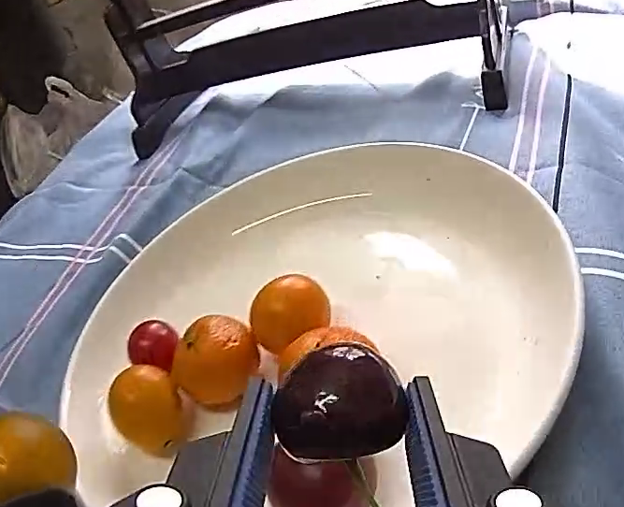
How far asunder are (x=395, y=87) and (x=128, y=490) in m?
0.374

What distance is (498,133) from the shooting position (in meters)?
0.374

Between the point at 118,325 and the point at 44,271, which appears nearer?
the point at 118,325

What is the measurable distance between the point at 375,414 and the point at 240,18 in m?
0.759

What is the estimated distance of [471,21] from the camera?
1.390 ft

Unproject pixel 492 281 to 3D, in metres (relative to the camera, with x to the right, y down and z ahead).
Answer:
(0.084, 0.013, 0.261)

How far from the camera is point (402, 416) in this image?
0.117 metres

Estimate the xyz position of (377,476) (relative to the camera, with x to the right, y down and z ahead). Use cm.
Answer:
(2.4, 8.5, 20.7)

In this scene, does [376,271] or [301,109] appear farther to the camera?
[301,109]

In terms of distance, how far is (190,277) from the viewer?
345mm

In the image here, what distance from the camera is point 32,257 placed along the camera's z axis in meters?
0.464

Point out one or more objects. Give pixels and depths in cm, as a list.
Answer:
- dark plum (338, 398): 11.6 cm

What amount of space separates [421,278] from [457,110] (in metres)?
0.187

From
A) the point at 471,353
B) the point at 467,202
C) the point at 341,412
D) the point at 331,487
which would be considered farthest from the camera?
the point at 467,202

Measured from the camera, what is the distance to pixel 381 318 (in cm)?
27.7

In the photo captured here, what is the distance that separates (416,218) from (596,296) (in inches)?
4.33

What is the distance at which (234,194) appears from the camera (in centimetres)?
36.0

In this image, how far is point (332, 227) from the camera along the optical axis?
334 mm
